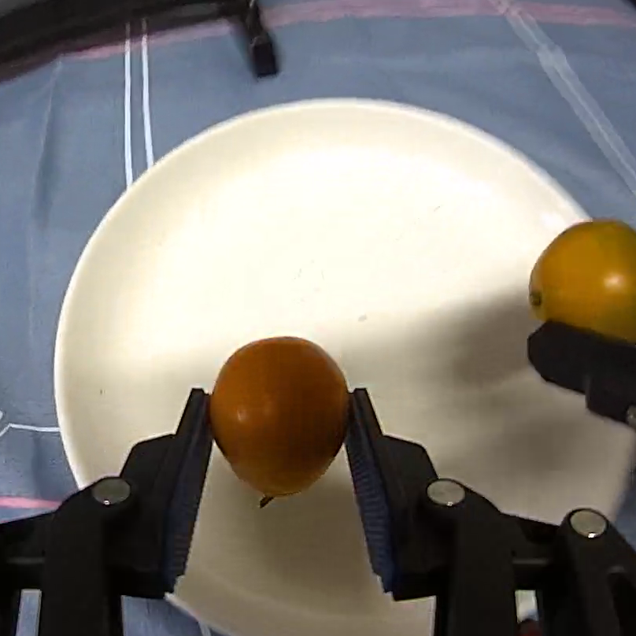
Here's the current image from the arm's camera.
Question: I'd like to know the width of the round orange-yellow fruit seen at (x=278, y=397). Give it in inches. Return JSON.
Answer: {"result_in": 1.3}

Question: How far is the yellow fruit seen at (x=597, y=277) from where the picture was taken? Give it in inches. Return JSON.
Answer: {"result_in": 4.0}

Question: Which is the far one, the round orange-yellow fruit seen at (x=278, y=397) or the white plate? Return JSON.
Answer: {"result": "white plate"}

